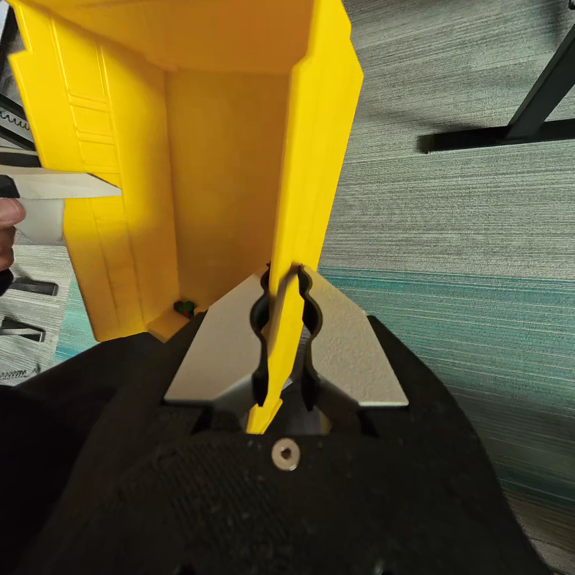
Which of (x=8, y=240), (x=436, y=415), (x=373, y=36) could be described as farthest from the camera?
(x=373, y=36)

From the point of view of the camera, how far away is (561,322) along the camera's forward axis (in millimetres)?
821

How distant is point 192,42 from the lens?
16.4cm

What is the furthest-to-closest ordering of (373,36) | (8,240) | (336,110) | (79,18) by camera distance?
(373,36) > (8,240) > (79,18) > (336,110)

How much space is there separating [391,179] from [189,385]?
1.233m

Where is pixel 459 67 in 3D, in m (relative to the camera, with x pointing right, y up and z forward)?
(0.741, 0.949, 1.039)

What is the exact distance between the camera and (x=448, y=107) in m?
1.034

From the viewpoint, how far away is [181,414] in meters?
0.060

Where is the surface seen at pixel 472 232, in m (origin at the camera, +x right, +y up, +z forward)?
(0.723, 0.215, 0.945)

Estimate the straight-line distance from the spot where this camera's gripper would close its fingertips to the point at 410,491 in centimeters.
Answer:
12.2

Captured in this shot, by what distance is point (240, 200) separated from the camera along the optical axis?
0.218 m

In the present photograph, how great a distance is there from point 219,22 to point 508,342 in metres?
1.155

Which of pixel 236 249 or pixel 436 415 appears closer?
pixel 436 415

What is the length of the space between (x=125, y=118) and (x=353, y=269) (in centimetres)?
98.4

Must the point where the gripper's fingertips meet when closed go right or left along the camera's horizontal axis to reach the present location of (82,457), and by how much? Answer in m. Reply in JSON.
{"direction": "left", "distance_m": 0.045}

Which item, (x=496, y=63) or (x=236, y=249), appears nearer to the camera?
(x=236, y=249)

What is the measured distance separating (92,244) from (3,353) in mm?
2786

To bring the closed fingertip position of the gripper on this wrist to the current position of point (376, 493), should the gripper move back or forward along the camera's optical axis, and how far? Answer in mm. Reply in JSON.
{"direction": "back", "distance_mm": 108}

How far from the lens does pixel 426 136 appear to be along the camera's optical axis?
1051 millimetres

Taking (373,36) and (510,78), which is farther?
(373,36)

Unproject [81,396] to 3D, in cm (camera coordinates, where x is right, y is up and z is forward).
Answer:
(-26.8, -14.2, 31.4)

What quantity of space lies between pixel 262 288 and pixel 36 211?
20.7cm

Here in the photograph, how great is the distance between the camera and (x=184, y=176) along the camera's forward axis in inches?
9.39

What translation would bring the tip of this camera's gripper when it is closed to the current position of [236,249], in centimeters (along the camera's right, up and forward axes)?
(-5.1, 2.4, 8.7)

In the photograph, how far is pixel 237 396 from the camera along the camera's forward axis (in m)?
0.067

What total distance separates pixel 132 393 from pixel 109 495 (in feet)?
0.082

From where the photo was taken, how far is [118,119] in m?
0.201
